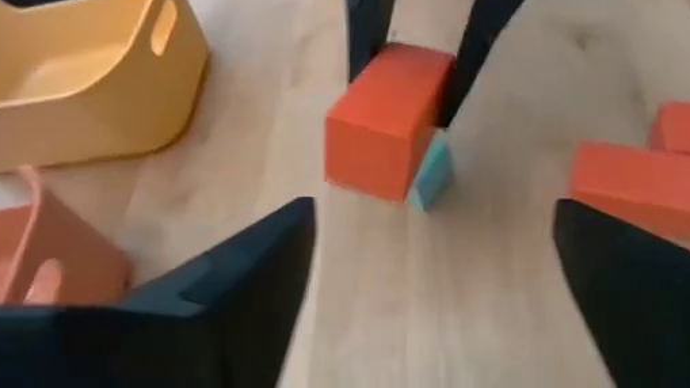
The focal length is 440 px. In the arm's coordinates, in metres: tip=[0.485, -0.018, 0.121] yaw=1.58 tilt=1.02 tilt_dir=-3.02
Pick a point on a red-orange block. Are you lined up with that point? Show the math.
Red-orange block: at (381, 118)
Spot straight below the gripper: (466, 344)
Error right in the image ≈ -0.015 m
Error up in the image ≈ 0.038 m
Image right, in the arm's axes = (cos(yaw), sin(yaw)) = (cos(1.58), sin(1.58)) = (-0.009, 1.000)
Image up, in the arm's axes = (-sin(yaw), cos(yaw)) = (-1.000, -0.009)
Move = error right · image right + error up · image up = -0.015 · (-0.009, 1.000) + 0.038 · (-1.000, -0.009) = (-0.038, -0.015) m
Goal = tip + move = (0.485, -0.018) + (-0.038, -0.015) = (0.447, -0.033) m
Length of the move = √((-0.038)² + (-0.015)²) = 0.041 m
Lined up (within 0.02 m)? 0.041 ≥ 0.02, so no
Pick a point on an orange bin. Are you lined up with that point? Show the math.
Orange bin: at (80, 68)
Spot straight below the gripper: (466, 344)
Error right in the image ≈ -0.304 m
Error up in the image ≈ 0.229 m
Image right, in the arm's axes = (cos(yaw), sin(yaw)) = (cos(1.58), sin(1.58)) = (-0.009, 1.000)
Image up, in the arm's axes = (-sin(yaw), cos(yaw)) = (-1.000, -0.009)
Move = error right · image right + error up · image up = -0.304 · (-0.009, 1.000) + 0.229 · (-1.000, -0.009) = (-0.226, -0.306) m
Goal = tip + move = (0.485, -0.018) + (-0.226, -0.306) = (0.259, -0.324) m
Length of the move = √((-0.226)² + (-0.306)²) = 0.380 m
Lined up (within 0.02 m)? 0.380 ≥ 0.02, so no
